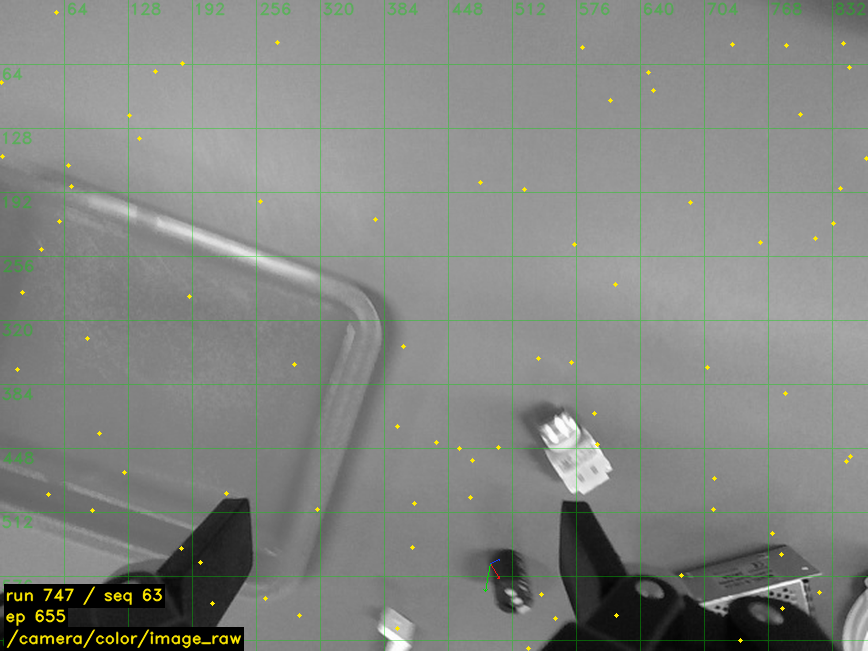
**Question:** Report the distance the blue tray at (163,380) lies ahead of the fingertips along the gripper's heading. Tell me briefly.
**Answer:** Still 24.8 cm.

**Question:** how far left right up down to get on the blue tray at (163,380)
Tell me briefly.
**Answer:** Just 20.7 cm to the left and 0.2 cm up.

